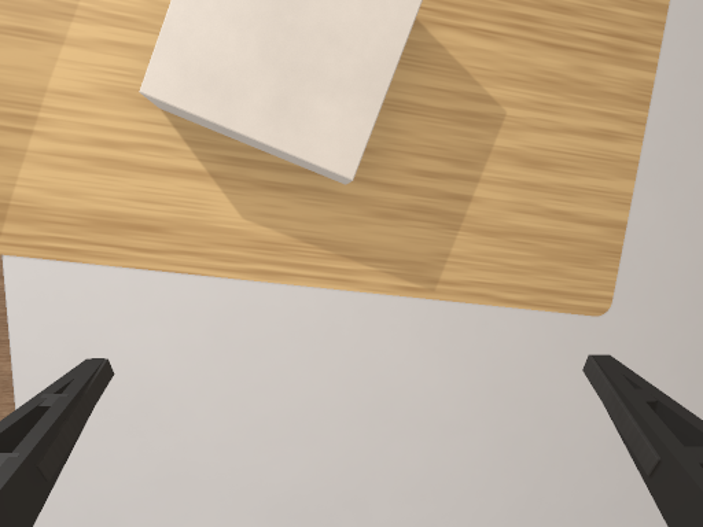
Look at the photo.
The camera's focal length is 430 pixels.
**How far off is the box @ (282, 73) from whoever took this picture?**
28.4 cm.

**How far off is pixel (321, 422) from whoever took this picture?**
36.3 cm.

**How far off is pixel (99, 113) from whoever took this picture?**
31.2 cm.

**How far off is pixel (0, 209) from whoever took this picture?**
31.1 cm.

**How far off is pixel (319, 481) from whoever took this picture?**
36.9 cm.

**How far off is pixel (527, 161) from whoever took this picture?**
36.0 cm.

